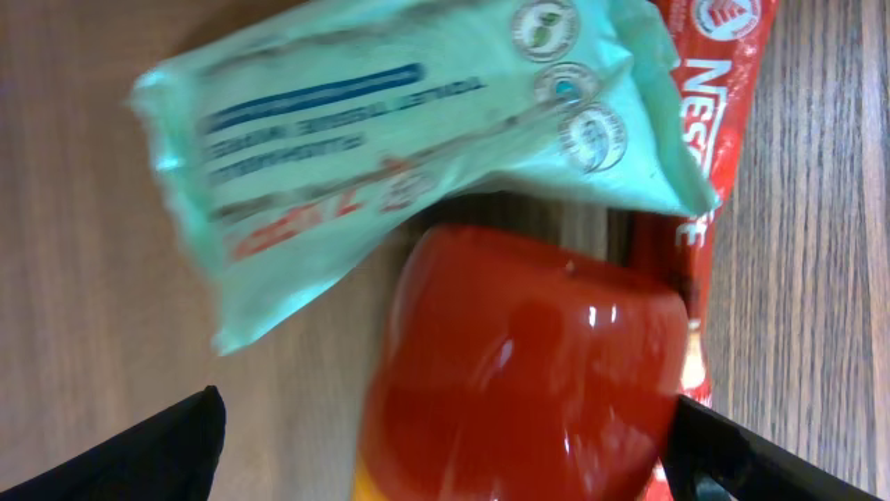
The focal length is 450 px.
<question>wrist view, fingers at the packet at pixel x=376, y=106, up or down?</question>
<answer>Up</answer>
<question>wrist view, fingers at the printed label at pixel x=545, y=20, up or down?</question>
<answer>Up</answer>
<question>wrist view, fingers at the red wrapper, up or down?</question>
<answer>Up</answer>
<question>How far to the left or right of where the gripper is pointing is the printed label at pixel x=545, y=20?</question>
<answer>0.022 metres to the right</answer>
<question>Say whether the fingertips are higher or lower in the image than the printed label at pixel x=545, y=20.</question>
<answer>Lower</answer>
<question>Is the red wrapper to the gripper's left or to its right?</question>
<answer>Right</answer>
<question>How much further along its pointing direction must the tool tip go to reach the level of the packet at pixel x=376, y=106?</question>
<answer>0.028 metres</answer>
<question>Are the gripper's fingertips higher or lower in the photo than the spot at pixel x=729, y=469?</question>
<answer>Higher</answer>
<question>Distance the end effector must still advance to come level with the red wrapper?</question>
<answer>0.042 metres</answer>
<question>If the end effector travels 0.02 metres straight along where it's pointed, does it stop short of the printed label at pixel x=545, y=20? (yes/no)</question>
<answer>Yes</answer>
